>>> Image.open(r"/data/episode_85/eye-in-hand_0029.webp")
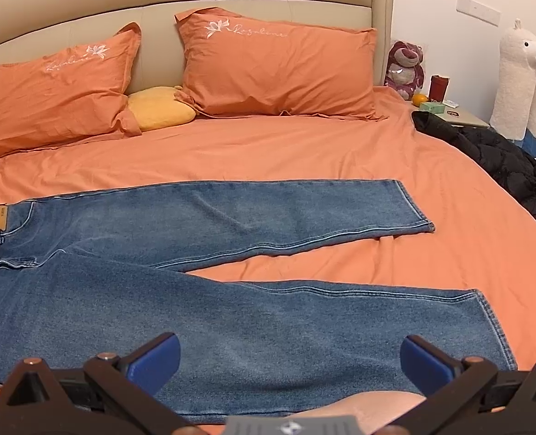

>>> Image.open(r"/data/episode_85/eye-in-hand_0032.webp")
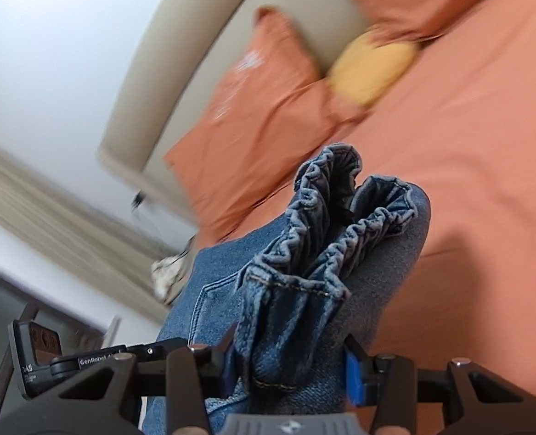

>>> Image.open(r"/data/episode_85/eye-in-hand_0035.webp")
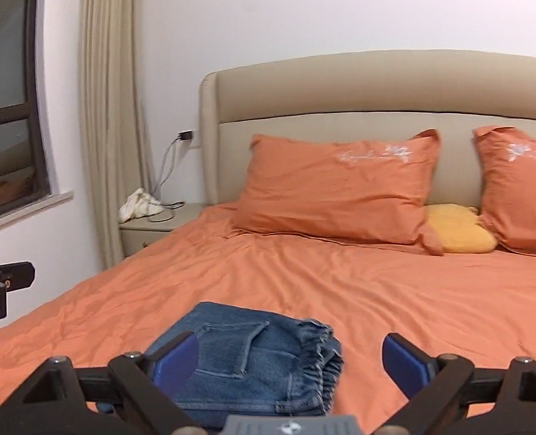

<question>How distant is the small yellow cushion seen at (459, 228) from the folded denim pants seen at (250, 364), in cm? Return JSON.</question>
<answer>{"result_cm": 73.0}</answer>
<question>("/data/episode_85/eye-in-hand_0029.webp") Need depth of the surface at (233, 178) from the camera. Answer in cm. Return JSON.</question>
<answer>{"result_cm": 74.7}</answer>
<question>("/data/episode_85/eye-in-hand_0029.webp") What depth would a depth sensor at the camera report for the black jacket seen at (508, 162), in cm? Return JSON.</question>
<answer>{"result_cm": 117.2}</answer>
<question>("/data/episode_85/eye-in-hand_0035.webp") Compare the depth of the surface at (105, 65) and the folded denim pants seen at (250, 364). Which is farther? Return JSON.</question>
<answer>{"result": "surface at (105, 65)"}</answer>
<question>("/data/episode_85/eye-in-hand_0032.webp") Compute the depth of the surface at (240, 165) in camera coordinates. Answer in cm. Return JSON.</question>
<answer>{"result_cm": 88.4}</answer>
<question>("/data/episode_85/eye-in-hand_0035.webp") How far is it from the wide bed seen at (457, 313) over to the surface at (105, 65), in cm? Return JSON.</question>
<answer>{"result_cm": 174.1}</answer>
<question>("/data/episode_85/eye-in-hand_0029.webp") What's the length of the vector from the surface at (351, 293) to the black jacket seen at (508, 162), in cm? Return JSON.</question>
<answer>{"result_cm": 117.4}</answer>
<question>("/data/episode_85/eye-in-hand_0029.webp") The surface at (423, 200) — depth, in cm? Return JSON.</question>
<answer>{"result_cm": 74.5}</answer>
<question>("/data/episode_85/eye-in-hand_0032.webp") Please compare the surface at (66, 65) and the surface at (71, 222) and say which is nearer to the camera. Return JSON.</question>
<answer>{"result": "surface at (66, 65)"}</answer>
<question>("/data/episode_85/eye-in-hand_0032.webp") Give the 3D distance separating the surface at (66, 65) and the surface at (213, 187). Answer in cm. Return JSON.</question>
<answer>{"result_cm": 91.7}</answer>
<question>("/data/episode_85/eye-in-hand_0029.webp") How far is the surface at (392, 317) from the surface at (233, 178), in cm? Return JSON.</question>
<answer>{"result_cm": 45.2}</answer>
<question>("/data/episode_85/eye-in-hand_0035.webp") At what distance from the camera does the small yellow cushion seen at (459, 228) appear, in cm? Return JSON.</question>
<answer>{"result_cm": 85.7}</answer>
